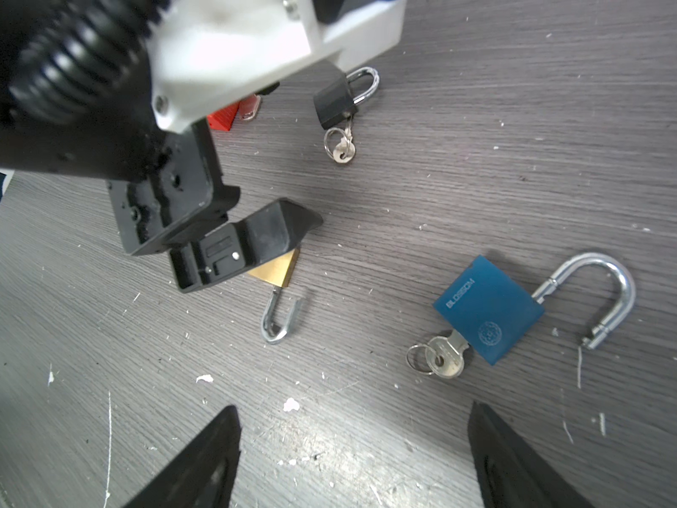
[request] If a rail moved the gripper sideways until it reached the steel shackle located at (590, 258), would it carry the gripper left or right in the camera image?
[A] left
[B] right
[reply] B
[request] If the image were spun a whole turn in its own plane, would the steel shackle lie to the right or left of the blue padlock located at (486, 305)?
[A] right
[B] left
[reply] A
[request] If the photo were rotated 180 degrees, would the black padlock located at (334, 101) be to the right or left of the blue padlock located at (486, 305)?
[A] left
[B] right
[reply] B
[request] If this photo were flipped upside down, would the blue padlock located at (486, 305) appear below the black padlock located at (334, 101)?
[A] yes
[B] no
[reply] B
